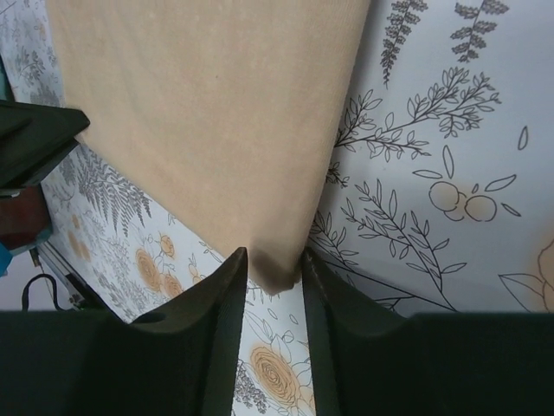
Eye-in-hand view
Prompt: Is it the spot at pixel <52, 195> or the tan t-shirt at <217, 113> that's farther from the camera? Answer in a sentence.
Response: Seen from the camera, of the spot at pixel <52, 195> and the tan t-shirt at <217, 113> the further one is the spot at pixel <52, 195>.

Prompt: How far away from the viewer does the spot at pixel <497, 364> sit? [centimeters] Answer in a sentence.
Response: The camera is separated from the spot at pixel <497, 364> by 3.1 centimeters.

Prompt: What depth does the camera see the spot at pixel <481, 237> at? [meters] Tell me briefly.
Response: The depth of the spot at pixel <481, 237> is 0.101 meters.

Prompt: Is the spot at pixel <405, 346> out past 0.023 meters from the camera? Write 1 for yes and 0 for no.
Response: 1

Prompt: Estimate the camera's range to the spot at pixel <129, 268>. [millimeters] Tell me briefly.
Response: The depth of the spot at pixel <129, 268> is 321 millimeters.

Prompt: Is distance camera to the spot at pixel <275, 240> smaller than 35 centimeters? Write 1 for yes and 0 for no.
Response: 1

